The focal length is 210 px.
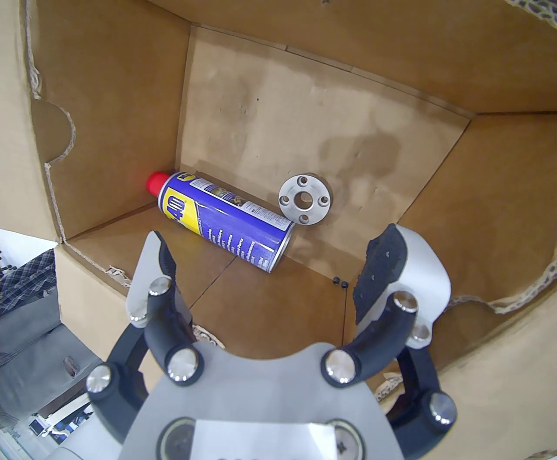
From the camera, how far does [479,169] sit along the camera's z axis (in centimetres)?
12.6

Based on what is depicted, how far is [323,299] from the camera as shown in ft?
0.811

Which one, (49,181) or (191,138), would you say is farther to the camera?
(191,138)

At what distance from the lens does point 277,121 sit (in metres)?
0.221

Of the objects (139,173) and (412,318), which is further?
(139,173)

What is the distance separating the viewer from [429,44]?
0.277 ft

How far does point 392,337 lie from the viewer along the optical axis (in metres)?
0.064

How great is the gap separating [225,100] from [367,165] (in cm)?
17.1

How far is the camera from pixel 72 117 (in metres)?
0.161

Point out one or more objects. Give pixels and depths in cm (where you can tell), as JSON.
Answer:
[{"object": "spray can", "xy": [222, 217], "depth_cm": 22.7}, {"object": "round metal flange", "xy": [304, 198]}]

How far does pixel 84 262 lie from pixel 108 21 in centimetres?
21.1

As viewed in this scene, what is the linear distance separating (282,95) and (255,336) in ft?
0.783

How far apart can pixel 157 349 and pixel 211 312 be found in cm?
13.7

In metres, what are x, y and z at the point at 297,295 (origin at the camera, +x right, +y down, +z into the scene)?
(0.031, 0.083, 0.241)

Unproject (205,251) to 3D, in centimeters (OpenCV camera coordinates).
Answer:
(-7.8, 3.3, 25.1)

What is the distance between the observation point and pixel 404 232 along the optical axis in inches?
3.38

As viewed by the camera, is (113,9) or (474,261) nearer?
(474,261)

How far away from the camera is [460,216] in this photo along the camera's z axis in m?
0.126
